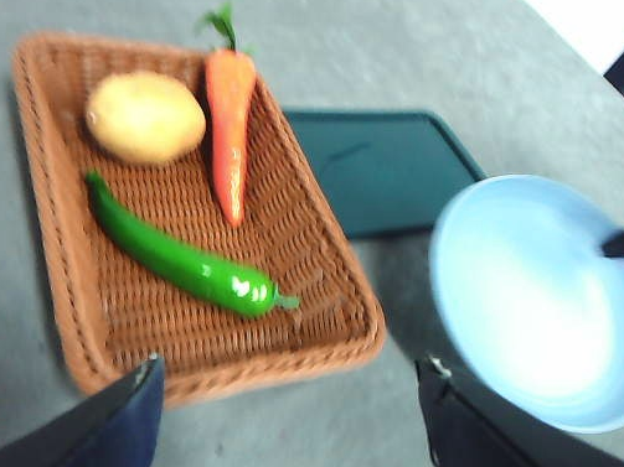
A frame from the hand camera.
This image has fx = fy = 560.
Prompt: Closer to the jaws, the basket near (119, 315) or is it the potato near (144, 117)?
Response: the basket

Prompt: How far should you strafe to line up with the red-orange carrot near (230, 71)? In centimetres, please. Round it.
Response: left by 5 centimetres

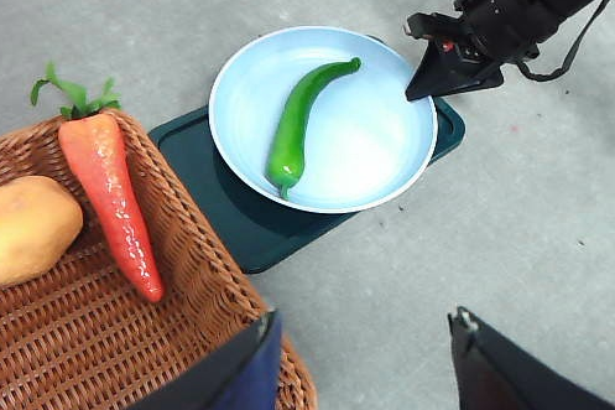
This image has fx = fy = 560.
Prompt: Closer to the jaws, the round pale blue plate near (371, 138) or is it the rounded yellow-brown potato near (21, 224)?
Response: the rounded yellow-brown potato

Prompt: How far should you strafe to line up with the dark green rectangular tray near (261, 231)? In centimetres, please. Round it.
Response: left by 9 centimetres

